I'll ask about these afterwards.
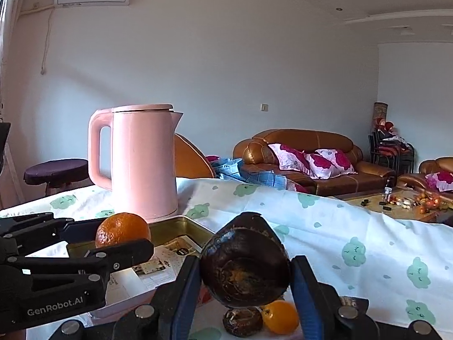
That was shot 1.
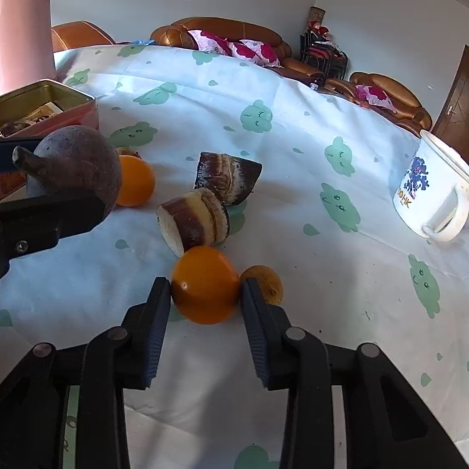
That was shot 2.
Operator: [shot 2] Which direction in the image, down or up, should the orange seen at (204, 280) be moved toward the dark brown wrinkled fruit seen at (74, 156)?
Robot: up
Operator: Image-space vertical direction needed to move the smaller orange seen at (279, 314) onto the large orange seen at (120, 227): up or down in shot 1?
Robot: up
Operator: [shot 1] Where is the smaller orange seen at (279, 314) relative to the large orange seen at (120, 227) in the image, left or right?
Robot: right
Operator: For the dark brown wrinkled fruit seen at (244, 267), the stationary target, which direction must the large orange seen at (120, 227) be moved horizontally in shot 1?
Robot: right
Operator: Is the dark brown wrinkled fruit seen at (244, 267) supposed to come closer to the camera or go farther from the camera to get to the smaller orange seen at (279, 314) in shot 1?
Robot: farther
